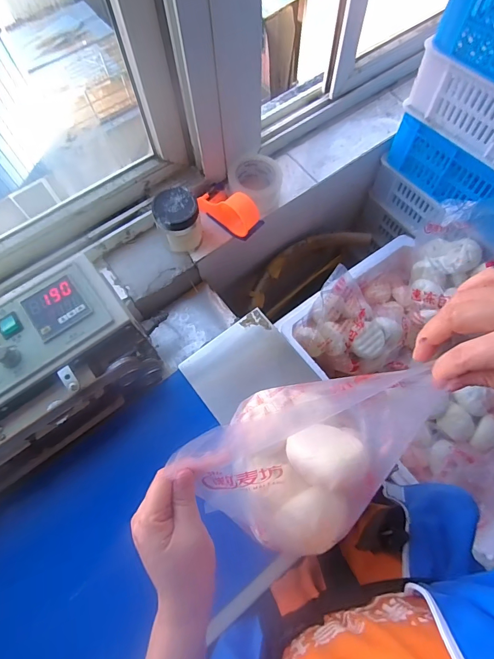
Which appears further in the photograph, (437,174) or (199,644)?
(437,174)

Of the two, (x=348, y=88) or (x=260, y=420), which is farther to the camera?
(x=348, y=88)

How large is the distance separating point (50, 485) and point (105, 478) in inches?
3.40

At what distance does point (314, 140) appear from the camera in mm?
861

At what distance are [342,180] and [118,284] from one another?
627 mm

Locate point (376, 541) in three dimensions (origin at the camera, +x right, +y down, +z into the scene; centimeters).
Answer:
(15.7, 25.6, 44.8)

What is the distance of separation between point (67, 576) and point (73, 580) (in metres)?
0.011

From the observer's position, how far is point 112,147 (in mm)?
662

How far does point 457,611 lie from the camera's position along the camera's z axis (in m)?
0.258

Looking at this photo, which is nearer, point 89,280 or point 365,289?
point 89,280

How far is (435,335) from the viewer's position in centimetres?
27.9

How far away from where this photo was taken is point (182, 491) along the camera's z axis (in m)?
0.312

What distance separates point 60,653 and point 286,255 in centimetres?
83.7

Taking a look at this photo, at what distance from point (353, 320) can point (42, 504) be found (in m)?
0.666

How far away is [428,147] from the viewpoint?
76.6cm

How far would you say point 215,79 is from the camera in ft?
1.963

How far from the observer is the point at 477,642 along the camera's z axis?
0.229m

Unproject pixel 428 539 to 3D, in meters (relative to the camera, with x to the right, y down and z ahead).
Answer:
(0.206, 0.238, 0.422)

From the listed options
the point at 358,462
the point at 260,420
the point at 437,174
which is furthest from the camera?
the point at 437,174

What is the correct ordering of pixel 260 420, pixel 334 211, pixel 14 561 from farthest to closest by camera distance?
pixel 334 211
pixel 14 561
pixel 260 420

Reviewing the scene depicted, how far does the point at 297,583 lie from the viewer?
1.389 ft

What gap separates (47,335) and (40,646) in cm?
46.5

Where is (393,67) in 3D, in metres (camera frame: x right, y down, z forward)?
(0.345, -0.619, 0.849)
